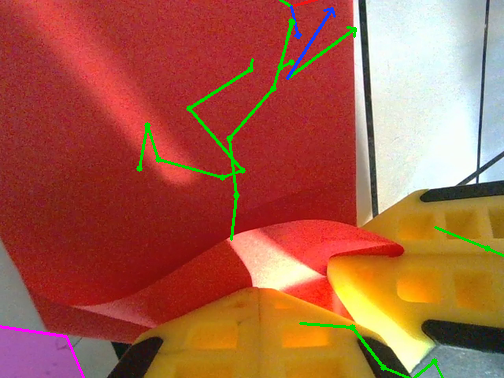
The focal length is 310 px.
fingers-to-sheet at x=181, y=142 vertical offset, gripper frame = 5.0 cm up
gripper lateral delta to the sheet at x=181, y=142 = 1.8 cm to the left
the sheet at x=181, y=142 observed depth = 7.3 cm
